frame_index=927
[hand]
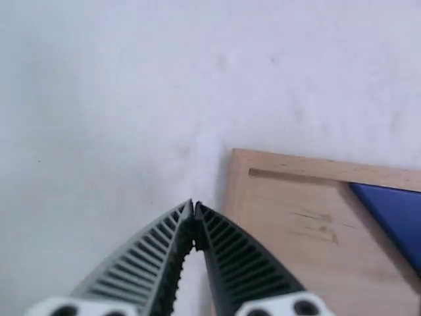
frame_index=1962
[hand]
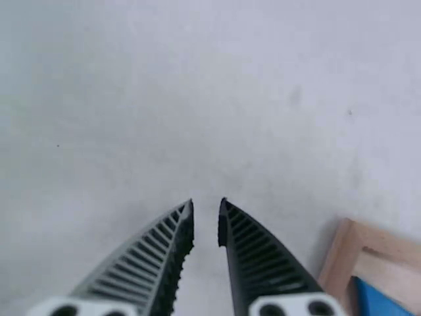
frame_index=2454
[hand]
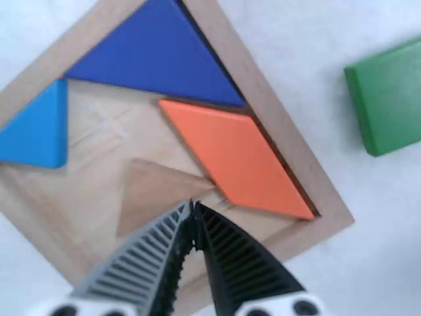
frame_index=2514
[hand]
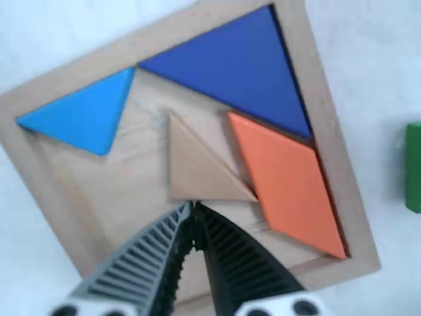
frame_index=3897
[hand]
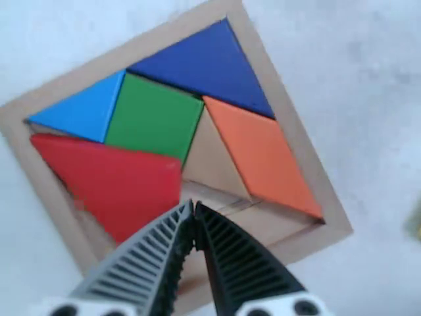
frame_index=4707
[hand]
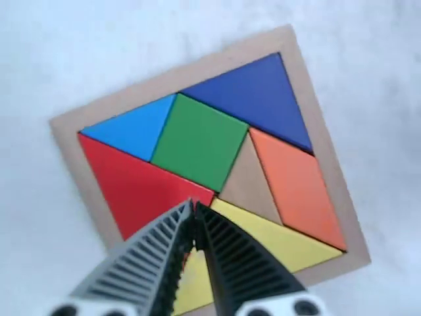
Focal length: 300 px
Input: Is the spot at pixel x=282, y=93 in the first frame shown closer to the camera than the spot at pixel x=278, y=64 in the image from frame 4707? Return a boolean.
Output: false
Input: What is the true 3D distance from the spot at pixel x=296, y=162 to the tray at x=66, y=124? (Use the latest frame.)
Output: 0.106 m
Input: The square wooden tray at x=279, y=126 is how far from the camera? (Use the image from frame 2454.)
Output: 0.107 m
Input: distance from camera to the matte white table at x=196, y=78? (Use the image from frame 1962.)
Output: 0.144 m
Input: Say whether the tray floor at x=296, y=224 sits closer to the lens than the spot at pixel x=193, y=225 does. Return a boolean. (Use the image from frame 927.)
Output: false
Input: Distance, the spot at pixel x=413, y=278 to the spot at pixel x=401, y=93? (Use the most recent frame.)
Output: 0.094 m
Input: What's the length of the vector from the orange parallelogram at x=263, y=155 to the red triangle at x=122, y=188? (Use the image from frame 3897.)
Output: 0.063 m
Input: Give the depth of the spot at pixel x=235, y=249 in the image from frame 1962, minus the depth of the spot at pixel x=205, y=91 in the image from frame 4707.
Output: -0.034 m
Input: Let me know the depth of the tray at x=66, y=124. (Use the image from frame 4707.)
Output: 0.134 m
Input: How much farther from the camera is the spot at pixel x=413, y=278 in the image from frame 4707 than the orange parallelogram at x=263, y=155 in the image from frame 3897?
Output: 0.022 m
